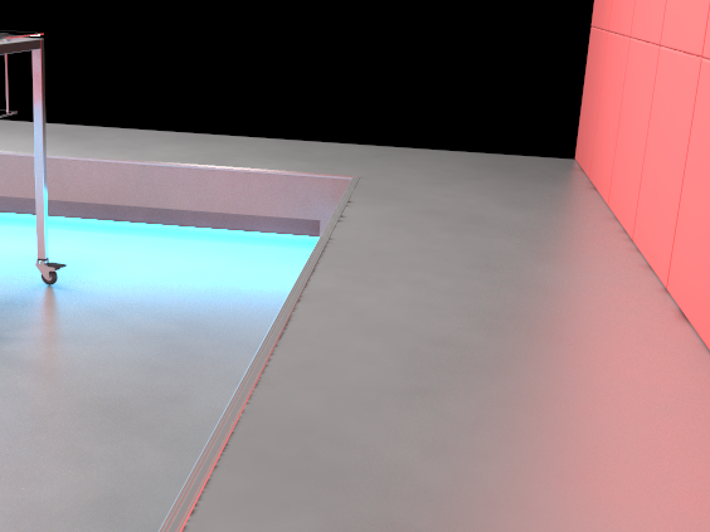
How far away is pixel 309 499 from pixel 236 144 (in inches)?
120

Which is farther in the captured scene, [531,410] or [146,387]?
[146,387]

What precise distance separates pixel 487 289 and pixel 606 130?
144 cm

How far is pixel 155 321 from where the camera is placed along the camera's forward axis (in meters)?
2.87

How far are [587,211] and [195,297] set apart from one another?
1185 millimetres

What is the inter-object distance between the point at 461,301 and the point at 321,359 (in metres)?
0.50

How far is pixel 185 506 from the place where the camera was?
131cm

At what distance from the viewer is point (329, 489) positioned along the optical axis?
1.39 metres

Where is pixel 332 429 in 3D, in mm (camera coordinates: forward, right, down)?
(1585, -32, 234)

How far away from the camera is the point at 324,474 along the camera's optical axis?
4.70ft

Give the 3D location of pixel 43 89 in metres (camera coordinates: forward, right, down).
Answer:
(3.02, -0.84, -0.47)

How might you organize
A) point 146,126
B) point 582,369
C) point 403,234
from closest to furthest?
point 582,369 < point 403,234 < point 146,126

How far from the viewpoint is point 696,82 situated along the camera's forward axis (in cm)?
239

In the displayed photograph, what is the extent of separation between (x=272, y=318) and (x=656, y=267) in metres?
0.99

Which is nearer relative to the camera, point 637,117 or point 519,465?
point 519,465

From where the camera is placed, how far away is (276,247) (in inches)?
148

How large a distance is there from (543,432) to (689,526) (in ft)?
1.02

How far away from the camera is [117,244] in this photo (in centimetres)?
366

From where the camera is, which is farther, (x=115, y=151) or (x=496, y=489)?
(x=115, y=151)

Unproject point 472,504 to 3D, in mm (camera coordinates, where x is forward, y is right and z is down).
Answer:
(1377, 146, 297)

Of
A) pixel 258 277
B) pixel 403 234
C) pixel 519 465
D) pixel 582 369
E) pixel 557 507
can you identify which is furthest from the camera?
pixel 258 277

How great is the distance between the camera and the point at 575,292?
7.96 feet

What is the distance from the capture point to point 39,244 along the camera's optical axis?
311 centimetres
